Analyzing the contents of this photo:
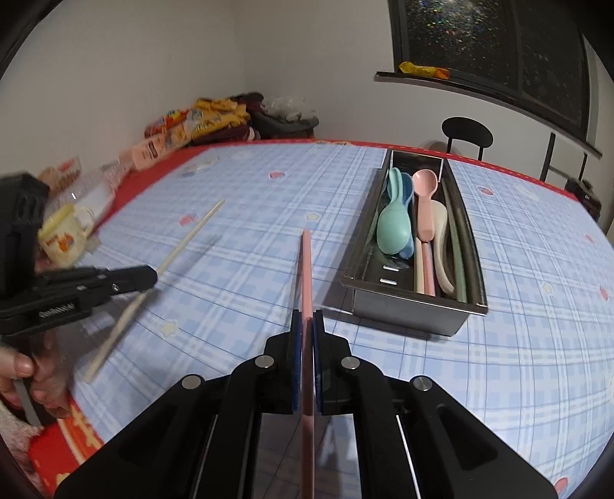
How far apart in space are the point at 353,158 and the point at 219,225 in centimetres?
27.0

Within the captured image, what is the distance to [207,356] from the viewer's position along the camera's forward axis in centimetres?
14.9

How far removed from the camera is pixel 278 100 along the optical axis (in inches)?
36.22

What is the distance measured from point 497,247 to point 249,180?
1.206 ft

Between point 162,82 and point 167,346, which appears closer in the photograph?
point 167,346

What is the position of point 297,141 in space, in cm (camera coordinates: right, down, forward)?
(-1.9, -27.4, 52.2)

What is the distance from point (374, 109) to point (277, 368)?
1.25 meters

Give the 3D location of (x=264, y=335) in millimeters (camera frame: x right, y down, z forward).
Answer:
(-30, 57, 161)

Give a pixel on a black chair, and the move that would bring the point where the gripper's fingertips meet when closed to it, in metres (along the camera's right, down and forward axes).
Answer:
[466, 134], offset (0.696, -0.558, 0.616)

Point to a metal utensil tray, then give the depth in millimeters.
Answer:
(407,307), 136 millimeters

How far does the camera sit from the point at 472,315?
5.84 inches

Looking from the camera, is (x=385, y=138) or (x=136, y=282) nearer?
(x=136, y=282)

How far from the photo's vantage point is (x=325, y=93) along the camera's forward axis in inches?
39.62

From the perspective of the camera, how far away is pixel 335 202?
0.29 metres

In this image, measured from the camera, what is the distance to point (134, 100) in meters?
0.54

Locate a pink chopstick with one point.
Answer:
(306, 269)

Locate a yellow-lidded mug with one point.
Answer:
[65, 238]

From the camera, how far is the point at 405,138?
3.377 feet

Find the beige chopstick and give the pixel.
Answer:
(192,234)

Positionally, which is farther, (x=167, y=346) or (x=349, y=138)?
(x=349, y=138)

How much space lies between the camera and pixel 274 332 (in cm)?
16.2

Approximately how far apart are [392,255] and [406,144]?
43.79 inches
